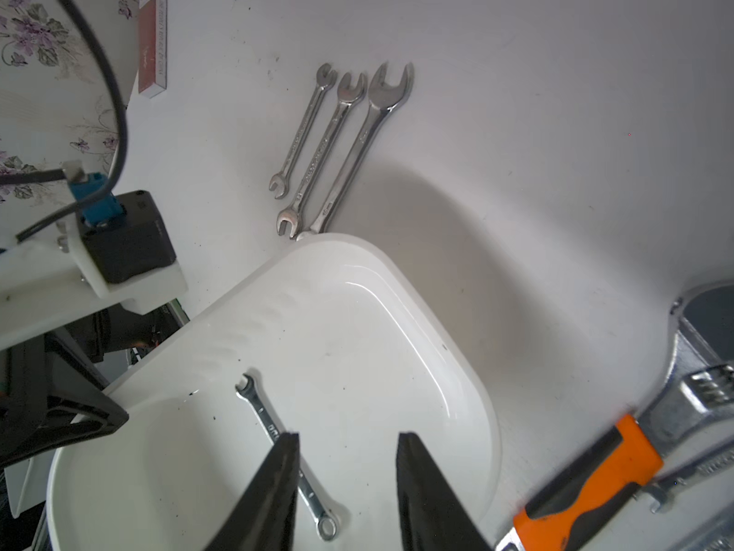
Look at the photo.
How far into the scene is the wrench at 263,414, counting from the camera? Round it. Tell me briefly.
Roughly 26 centimeters.
which is deeper point 540,153 or point 429,204
Tell me briefly.
Point 429,204, by depth.
I need to know if point 519,461 is closer than 30 centimeters to the camera. (Y/N)
Y
Give me the depth of point 233,362. Round it. Tell me briefly.
23 centimeters or so.
Estimate how far from the lens point 365,459 is. Round it. Answer in a sentence.
That's 23 centimeters.
Tell me how far into the scene point 369,494 sits, measured from the camera. Round it. Answer in a sentence.
I'd say 23 centimeters.
Depth to point 509,534, please. Round it. Tell me briefly.
Approximately 20 centimeters.
